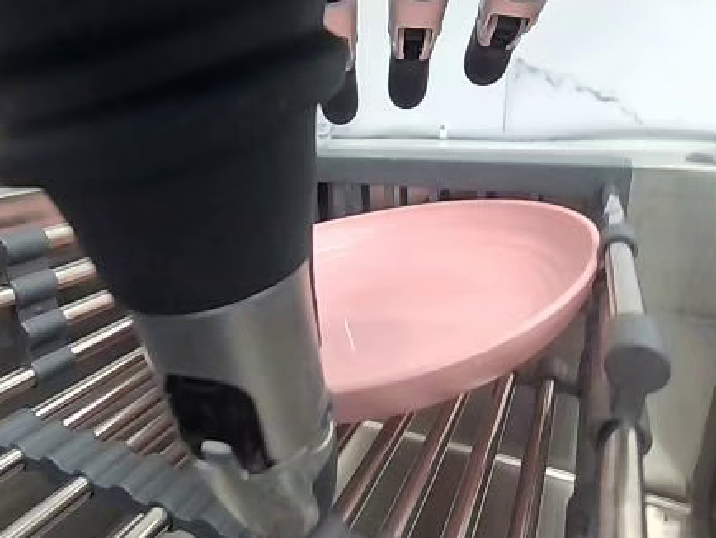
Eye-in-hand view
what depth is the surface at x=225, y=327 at 6.0 centimetres.
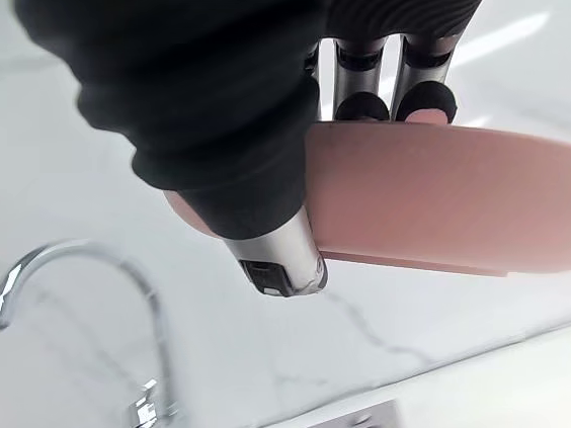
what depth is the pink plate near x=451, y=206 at 8.1 centimetres.
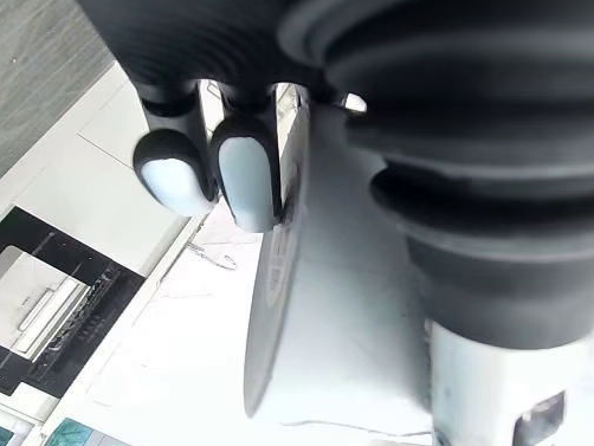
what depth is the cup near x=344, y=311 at 8.8 centimetres.
